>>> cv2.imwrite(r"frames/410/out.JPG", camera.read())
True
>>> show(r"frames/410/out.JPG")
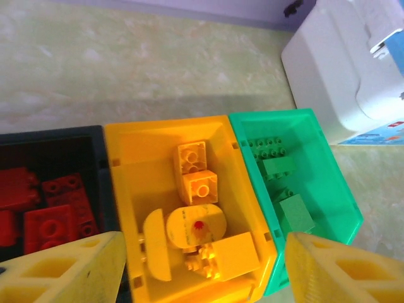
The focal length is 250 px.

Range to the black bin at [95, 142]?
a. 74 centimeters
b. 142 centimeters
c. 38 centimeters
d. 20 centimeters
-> d
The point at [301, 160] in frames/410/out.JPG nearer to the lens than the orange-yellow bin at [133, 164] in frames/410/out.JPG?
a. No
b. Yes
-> a
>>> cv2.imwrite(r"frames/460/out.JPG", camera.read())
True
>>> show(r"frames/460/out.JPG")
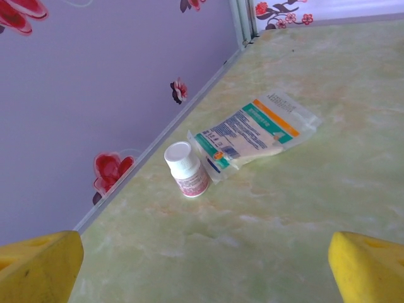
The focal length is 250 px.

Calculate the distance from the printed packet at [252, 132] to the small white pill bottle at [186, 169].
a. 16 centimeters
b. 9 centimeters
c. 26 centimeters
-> b
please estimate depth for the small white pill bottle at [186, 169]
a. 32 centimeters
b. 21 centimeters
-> b
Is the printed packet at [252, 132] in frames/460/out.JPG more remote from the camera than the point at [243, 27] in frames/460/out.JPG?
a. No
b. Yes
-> a
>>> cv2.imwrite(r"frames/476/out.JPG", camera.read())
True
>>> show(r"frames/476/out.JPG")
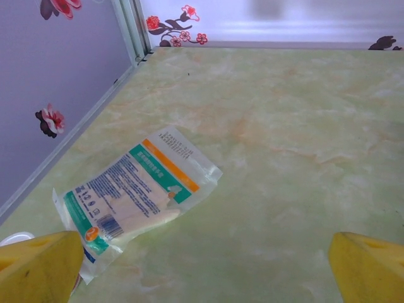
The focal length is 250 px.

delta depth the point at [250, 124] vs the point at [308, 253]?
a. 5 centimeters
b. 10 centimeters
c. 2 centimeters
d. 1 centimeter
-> b
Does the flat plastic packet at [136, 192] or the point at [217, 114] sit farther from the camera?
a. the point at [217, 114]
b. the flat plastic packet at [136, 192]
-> a
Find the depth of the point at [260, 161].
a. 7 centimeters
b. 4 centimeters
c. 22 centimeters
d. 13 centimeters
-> c
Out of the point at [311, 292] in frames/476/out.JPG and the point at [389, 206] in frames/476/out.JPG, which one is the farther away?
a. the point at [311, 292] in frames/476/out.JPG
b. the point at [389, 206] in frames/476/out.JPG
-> b
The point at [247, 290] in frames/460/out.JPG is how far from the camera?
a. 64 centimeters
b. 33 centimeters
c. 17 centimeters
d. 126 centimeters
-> c
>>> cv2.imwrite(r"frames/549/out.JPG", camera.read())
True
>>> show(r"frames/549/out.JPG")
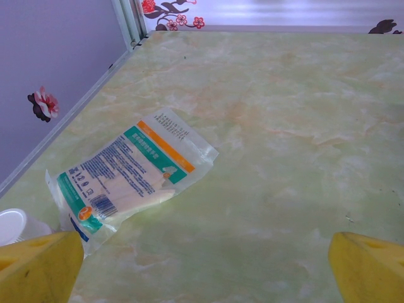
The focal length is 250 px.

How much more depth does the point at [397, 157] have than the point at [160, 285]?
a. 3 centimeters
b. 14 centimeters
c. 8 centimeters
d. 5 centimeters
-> d
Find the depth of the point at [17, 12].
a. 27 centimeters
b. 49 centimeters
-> a
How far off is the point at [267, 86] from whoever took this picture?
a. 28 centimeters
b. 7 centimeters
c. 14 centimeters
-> a
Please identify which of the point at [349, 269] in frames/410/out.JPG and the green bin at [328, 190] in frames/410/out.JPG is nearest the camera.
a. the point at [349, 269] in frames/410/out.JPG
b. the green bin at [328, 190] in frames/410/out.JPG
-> a
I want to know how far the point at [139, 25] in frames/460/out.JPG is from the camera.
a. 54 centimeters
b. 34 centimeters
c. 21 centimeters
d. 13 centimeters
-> b
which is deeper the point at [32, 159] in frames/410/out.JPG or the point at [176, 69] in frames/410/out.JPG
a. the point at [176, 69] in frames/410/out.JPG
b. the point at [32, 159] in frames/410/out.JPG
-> a
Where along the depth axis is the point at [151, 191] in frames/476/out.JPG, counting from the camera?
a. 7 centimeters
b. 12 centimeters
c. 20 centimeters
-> c
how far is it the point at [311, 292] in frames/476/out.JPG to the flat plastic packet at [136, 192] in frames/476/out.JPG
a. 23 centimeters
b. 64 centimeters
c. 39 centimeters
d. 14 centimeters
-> d
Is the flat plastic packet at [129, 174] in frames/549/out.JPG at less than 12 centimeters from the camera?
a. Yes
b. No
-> b
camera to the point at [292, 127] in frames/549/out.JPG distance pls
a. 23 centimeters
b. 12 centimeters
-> a
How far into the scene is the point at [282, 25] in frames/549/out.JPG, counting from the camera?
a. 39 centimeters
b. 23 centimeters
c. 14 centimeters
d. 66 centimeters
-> a
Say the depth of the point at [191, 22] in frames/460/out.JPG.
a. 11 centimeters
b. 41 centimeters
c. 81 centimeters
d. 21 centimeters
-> b
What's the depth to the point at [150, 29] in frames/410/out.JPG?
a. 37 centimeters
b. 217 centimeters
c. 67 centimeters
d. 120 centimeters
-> a
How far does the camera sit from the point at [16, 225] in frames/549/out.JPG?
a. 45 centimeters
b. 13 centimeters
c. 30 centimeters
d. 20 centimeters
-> b
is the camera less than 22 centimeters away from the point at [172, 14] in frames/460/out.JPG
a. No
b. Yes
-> a
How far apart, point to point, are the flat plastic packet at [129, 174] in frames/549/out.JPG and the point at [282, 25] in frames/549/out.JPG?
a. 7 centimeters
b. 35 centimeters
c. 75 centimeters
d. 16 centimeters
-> b
